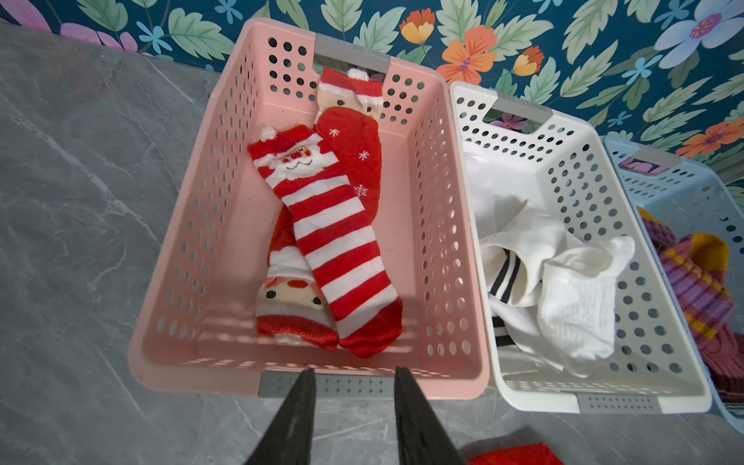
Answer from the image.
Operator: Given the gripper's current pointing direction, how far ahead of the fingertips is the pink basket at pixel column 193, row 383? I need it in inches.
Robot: 0.9 in
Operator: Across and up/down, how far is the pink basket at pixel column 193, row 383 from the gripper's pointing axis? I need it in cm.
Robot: 8.4 cm to the left, 3.4 cm down
